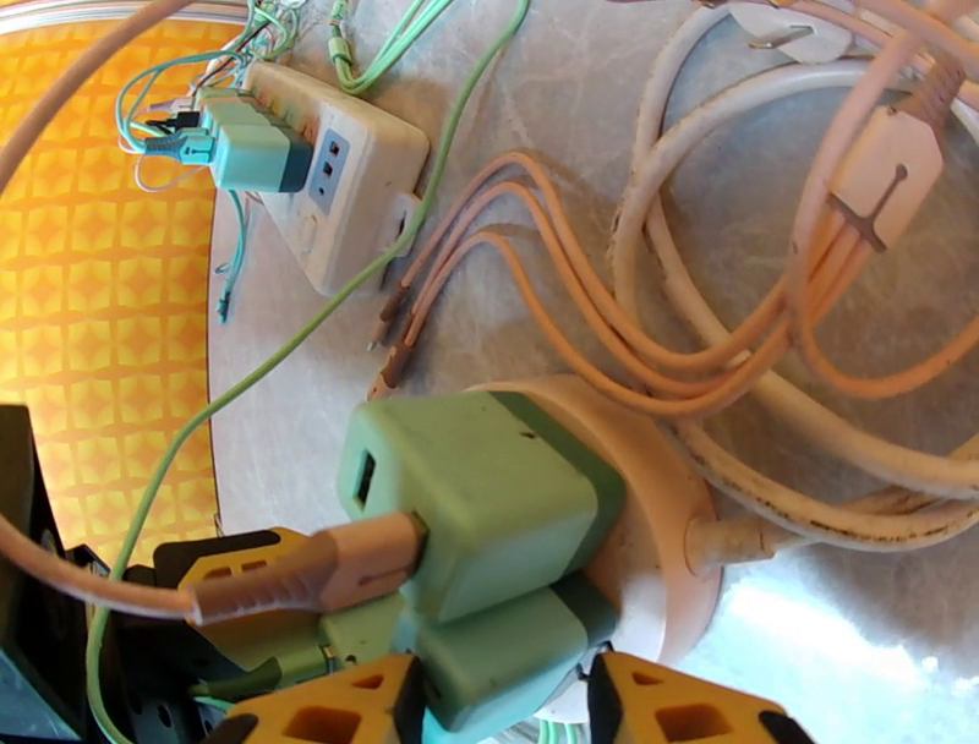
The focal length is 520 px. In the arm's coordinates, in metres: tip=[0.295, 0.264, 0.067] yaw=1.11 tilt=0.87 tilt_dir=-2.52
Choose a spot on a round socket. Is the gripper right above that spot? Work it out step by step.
Round socket: pixel (667, 525)
Going straight down, the gripper lands at: (517, 655)
Offset right in the picture ≈ 0.009 m
Offset up in the picture ≈ 0.019 m
Picture right, in the arm's axes = (cos(yaw), sin(yaw)) = (cos(1.11), sin(1.11)) = (0.445, 0.896)
Picture up, in the arm's axes = (-sin(yaw), cos(yaw)) = (-0.896, 0.445)
Move = offset right · picture right + offset up · picture up = 0.009 · (0.445, 0.896) + 0.019 · (-0.896, 0.445) = (-0.013, 0.017) m
Target = tip + move = (0.295, 0.264) + (-0.013, 0.017) = (0.282, 0.281) m
Length of the move = √((-0.013)² + 0.017²) = 0.021 m
Lined up (within 0.02 m)? 0.021 ≥ 0.02, so no
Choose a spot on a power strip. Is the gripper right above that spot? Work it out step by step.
Power strip: pixel (335, 184)
Going straight down, the gripper lands at: (517, 655)
Offset right in the picture ≈ -0.134 m
Offset up in the picture ≈ 0.126 m
Picture right, in the arm's axes = (cos(yaw), sin(yaw)) = (cos(1.11), sin(1.11)) = (0.445, 0.896)
Picture up, in the arm's axes = (-sin(yaw), cos(yaw)) = (-0.896, 0.445)
Move = offset right · picture right + offset up · picture up = -0.134 · (0.445, 0.896) + 0.126 · (-0.896, 0.445) = (-0.173, -0.064) m
Target = tip + move = (0.295, 0.264) + (-0.173, -0.064) = (0.122, 0.200) m
Length of the move = √((-0.173)² + (-0.064)²) = 0.184 m
Lined up (within 0.02 m)? 0.184 ≥ 0.02, so no
